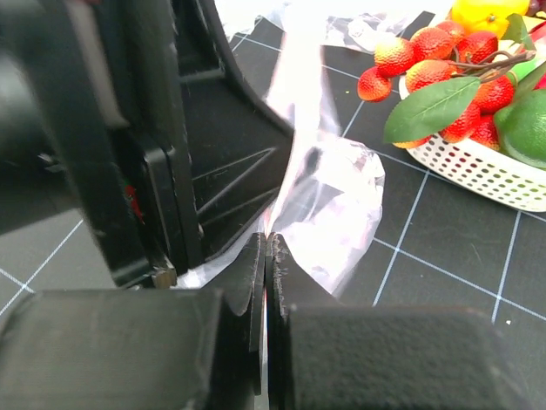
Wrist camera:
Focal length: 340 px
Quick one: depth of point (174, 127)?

0.077 m

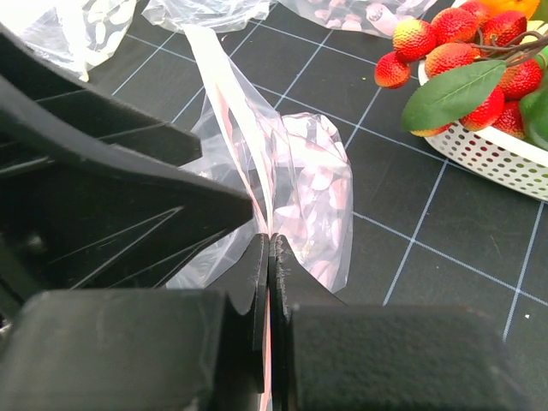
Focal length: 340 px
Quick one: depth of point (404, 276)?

0.326 m

